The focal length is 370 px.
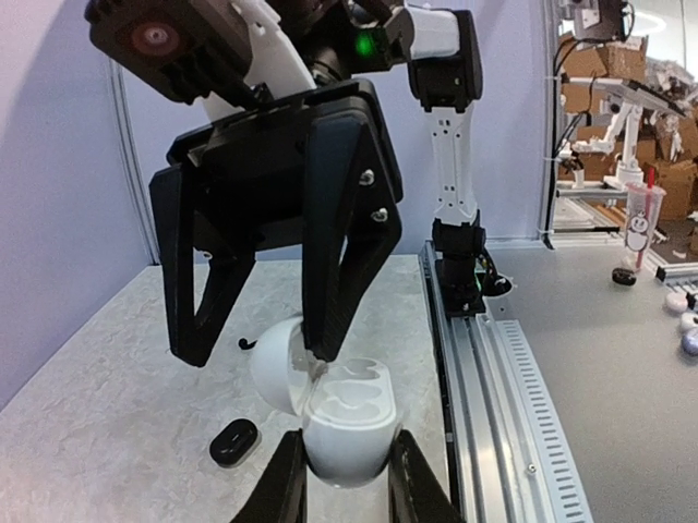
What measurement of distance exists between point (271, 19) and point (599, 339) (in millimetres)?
592

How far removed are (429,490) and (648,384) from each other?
1.699 feet

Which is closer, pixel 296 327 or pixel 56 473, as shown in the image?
pixel 296 327

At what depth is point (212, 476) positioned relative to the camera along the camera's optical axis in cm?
34.6

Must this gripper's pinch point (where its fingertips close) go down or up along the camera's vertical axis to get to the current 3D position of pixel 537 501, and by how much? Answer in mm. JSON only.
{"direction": "down", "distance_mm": 189}

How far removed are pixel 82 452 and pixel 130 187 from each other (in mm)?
707

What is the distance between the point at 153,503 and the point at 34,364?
44.7cm

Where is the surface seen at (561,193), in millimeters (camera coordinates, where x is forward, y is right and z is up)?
(1092, 720, 211)

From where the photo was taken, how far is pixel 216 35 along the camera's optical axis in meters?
0.10

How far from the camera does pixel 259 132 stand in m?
0.14

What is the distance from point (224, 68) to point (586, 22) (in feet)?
2.86

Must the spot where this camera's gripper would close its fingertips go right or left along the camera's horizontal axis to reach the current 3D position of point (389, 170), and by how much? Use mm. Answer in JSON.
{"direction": "right", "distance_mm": 19}

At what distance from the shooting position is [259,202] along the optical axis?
0.17 m

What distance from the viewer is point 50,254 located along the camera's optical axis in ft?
1.94

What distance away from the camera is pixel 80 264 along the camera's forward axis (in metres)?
0.68

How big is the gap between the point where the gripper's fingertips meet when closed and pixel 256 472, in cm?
33.4

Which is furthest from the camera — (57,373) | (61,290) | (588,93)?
(588,93)

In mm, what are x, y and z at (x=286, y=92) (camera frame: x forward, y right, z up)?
(151, -26, 72)

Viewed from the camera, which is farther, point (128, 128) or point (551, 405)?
point (128, 128)

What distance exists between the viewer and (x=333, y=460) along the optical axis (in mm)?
80

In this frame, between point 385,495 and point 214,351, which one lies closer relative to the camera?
point 385,495

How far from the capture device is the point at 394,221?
153 mm

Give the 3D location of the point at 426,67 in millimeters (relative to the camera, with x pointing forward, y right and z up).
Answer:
(435, 106, 247)

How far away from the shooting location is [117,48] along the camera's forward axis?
89 mm

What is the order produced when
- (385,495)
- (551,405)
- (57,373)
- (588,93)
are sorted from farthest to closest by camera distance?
(588,93), (57,373), (551,405), (385,495)

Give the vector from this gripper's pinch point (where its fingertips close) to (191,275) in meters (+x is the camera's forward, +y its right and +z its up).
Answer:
(0.043, -0.060, 0.045)

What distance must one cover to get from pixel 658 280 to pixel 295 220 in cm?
78.9
